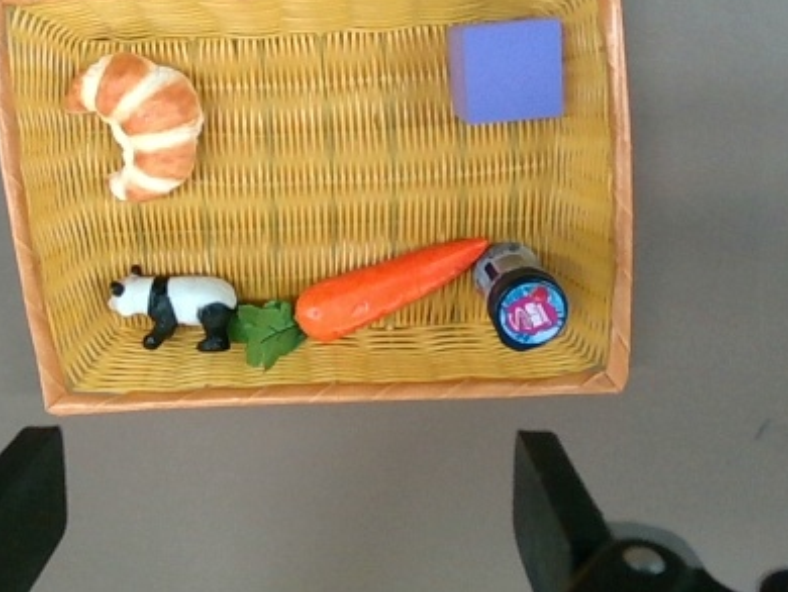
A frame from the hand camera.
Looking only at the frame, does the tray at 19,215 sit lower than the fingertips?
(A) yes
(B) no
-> B
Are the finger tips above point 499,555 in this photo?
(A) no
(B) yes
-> B
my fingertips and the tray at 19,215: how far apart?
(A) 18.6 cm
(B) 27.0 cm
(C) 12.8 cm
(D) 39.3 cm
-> D
